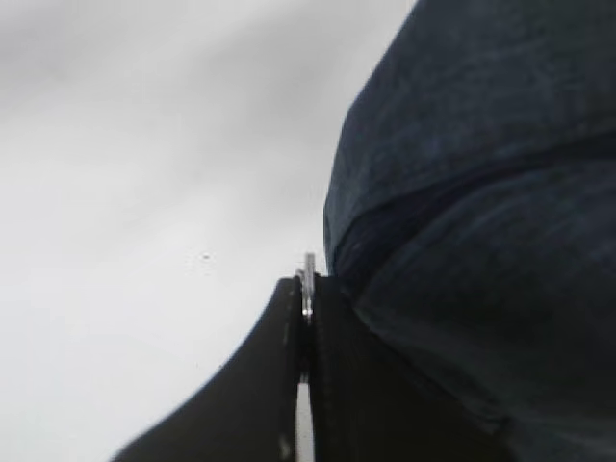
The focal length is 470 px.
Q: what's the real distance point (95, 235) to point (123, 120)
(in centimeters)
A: 8.7 centimeters
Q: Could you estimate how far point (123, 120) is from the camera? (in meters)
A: 0.312 meters
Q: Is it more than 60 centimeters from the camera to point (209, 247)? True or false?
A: false
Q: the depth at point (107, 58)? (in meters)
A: 0.343 meters
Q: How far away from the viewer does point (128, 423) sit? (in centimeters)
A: 21.1 centimeters
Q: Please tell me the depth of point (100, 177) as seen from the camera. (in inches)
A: 11.3 inches
